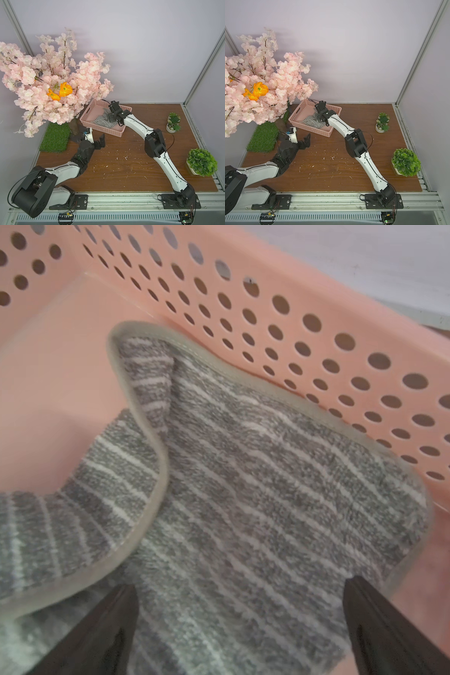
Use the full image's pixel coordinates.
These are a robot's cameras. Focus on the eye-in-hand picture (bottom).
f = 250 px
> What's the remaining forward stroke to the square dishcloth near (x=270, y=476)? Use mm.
Something like 51 millimetres.
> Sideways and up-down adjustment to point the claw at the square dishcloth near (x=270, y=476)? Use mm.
It needs 21 millimetres right and 16 millimetres up.
